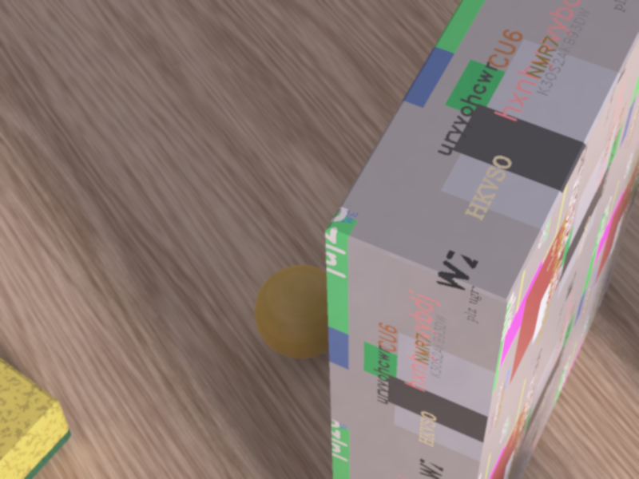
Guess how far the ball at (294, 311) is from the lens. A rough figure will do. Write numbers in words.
Sixty-four centimetres.
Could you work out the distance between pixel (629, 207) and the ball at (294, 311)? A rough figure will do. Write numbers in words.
Fifteen centimetres.
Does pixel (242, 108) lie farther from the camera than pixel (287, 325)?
Yes.
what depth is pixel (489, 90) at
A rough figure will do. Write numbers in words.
Forty-one centimetres.
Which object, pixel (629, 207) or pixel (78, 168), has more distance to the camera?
Pixel (78, 168).
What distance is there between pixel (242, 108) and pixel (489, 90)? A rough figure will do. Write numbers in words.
Thirty-five centimetres.
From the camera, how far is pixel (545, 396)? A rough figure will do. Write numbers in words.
Fifty-nine centimetres.
